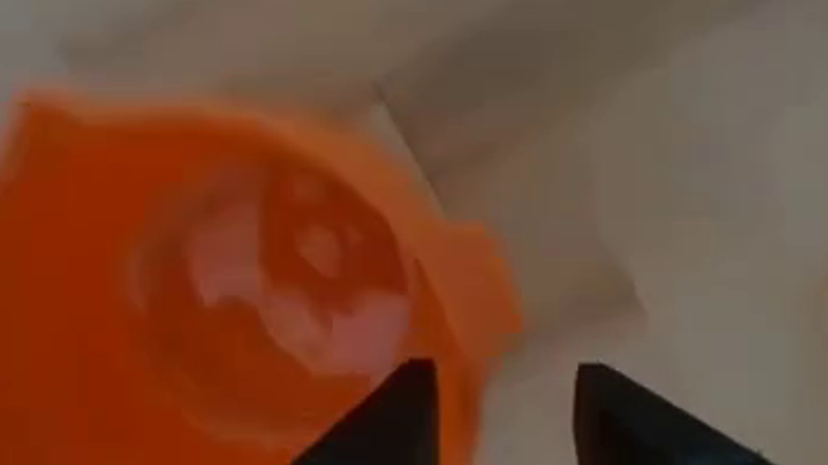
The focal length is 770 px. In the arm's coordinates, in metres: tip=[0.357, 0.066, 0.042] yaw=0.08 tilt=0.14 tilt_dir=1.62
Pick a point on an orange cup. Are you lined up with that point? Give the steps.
Orange cup: pixel (196, 263)
Spot straight below the gripper: (499, 316)
Offset right in the picture ~ -0.062 m
Offset up in the picture ~ 0.011 m
Picture right, in the arm's axes = (cos(yaw), sin(yaw)) = (cos(0.08), sin(0.08)) = (0.997, 0.080)
Picture up, in the arm's axes = (-sin(yaw), cos(yaw)) = (-0.080, 0.997)
Move = offset right * picture right + offset up * picture up = -0.062 * (0.997, 0.080) + 0.011 * (-0.080, 0.997) = (-0.063, 0.006) m
Target = tip + move = (0.357, 0.066) + (-0.063, 0.006) = (0.294, 0.072) m
Length of the move = sqrt((-0.063)**2 + 0.006**2) = 0.063 m
Lined up (within 0.02 m)? 0.063 >= 0.02, so no
